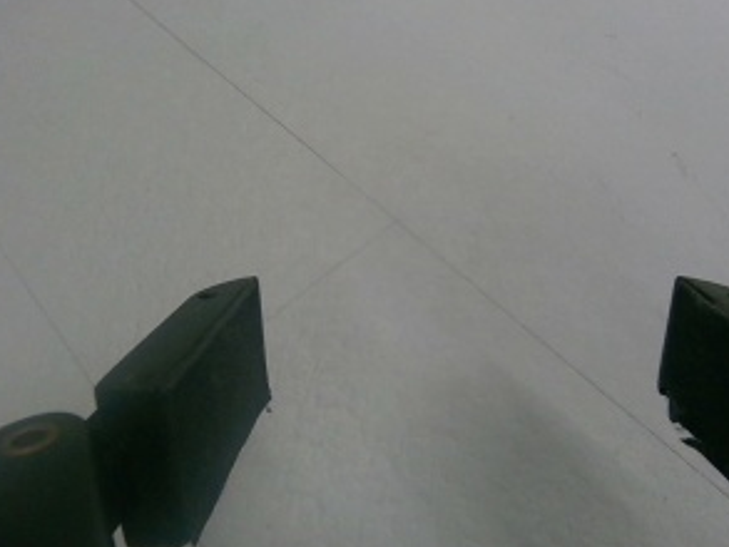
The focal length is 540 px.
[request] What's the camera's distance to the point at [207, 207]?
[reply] 179 mm
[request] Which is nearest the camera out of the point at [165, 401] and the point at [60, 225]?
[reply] The point at [165, 401]
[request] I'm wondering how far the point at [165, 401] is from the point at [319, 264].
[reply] 100 mm
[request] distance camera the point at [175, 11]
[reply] 235 mm
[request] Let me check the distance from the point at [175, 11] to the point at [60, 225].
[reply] 112 mm
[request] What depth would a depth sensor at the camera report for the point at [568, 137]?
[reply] 186 mm
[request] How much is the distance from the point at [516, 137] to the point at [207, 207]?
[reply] 107 mm
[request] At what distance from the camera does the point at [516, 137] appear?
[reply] 187 mm
